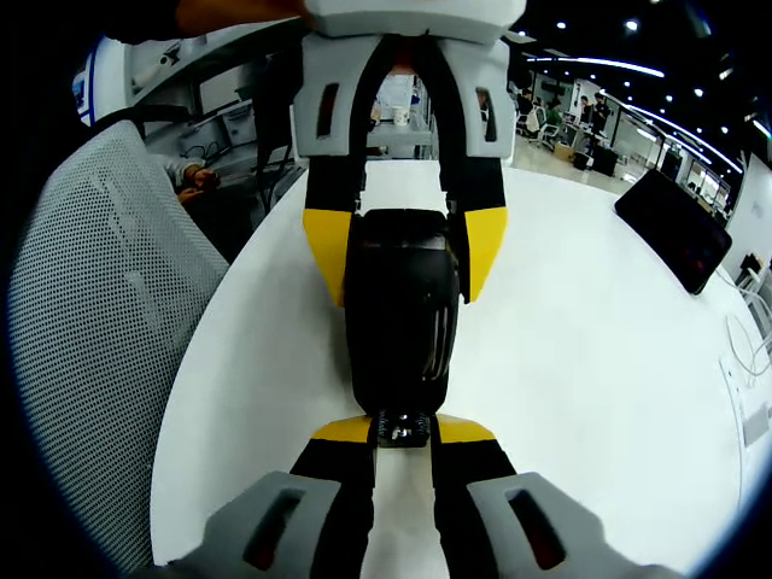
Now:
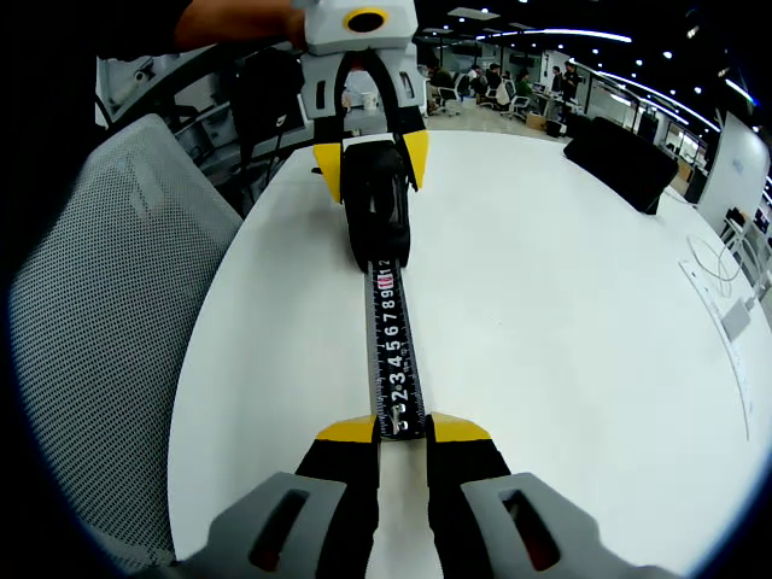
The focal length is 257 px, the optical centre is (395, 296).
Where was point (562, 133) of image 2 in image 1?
[589, 166]
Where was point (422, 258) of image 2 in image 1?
[455, 392]
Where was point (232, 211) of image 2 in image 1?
[216, 252]
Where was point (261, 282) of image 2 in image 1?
[235, 384]
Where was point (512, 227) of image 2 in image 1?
[570, 335]
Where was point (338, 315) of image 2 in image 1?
hidden
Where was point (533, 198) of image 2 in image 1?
[592, 282]
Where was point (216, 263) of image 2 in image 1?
[193, 321]
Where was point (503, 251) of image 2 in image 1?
[558, 380]
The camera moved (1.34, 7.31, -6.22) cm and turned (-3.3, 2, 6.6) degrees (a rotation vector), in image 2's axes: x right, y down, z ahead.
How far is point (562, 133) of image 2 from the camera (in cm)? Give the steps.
Same point in image 1: (589, 166)
Lens distortion: too large to triangulate
Depth by eye ~ 290.1 cm
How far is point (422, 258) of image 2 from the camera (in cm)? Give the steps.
Same point in image 1: (455, 392)
Lens distortion: small
With the camera's turn undone = (455, 392) rotated by (3.3, -2, -6.6) degrees = (454, 368)
Parallax in y = 368 - 258 = 110 px
Pixels from centre = 368 - 296 = 72 px
Depth = (focal length * move down - pixels from centre * move ahead) / parallax = (257 * 7.31 - 72 * (-6.22)) / 110 = (1878.67 - (-447.84)) / 110 = 2326.51 / 110 = 21.2 cm
